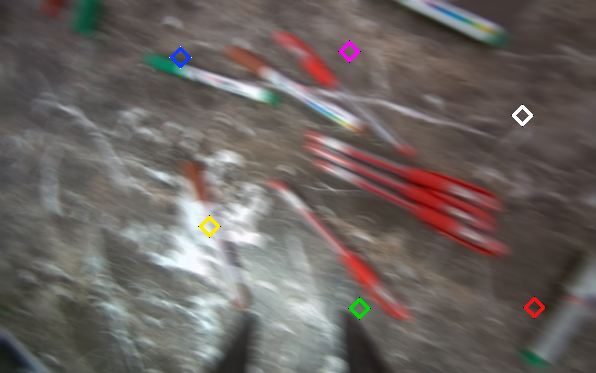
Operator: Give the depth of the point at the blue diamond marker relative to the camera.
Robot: about 21.7 centimeters
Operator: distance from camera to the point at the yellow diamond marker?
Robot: about 19.8 centimeters
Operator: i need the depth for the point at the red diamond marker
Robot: about 15.5 centimeters
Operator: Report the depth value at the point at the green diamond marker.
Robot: about 18.1 centimeters
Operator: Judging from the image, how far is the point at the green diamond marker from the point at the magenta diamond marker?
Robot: about 20.8 centimeters
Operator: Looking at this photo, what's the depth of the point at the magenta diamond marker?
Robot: about 18.2 centimeters
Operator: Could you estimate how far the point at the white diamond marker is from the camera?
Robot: about 15.6 centimeters
